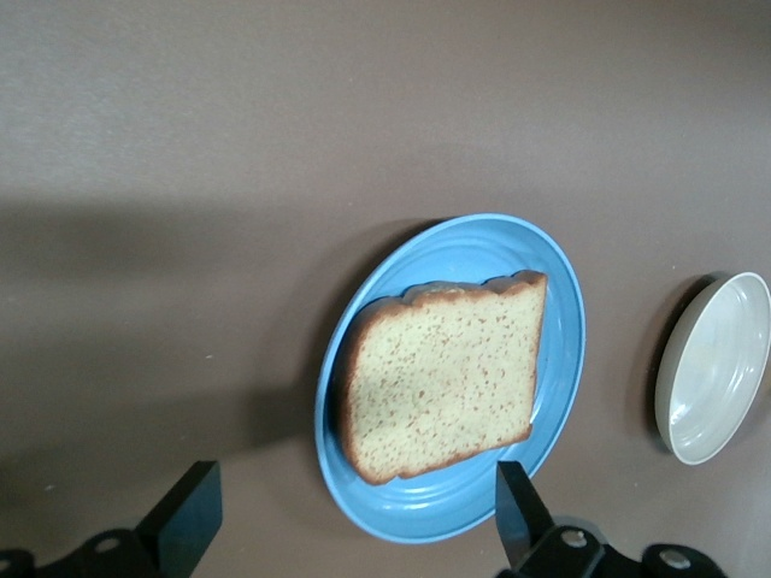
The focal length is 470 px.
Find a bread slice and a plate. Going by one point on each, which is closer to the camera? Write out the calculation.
Bread slice: at (435, 373), depth ≈ 25.7 cm
Plate: at (431, 506), depth ≈ 29.0 cm
Comparison: 25.7 < 29.0
Closer: bread slice
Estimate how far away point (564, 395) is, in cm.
32.8
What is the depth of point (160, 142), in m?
0.186
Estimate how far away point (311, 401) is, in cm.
24.7
